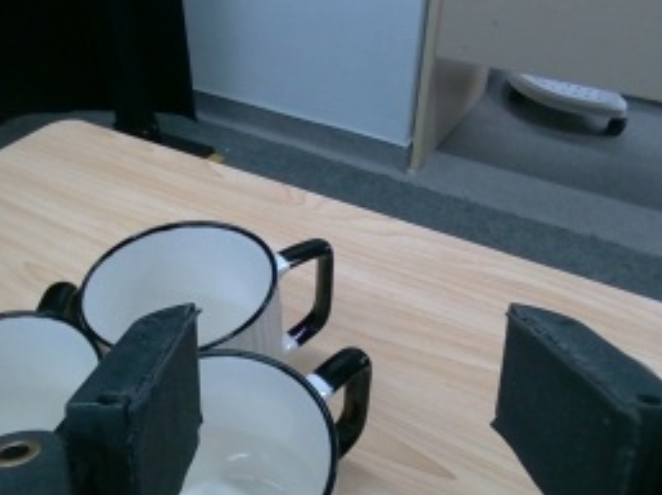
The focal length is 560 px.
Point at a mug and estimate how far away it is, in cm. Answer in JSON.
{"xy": [201, 262], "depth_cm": 27.6}
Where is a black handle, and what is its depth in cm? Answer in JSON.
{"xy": [314, 250], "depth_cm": 28.3}
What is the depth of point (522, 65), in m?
1.296
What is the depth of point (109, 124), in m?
1.596
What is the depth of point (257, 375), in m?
0.212
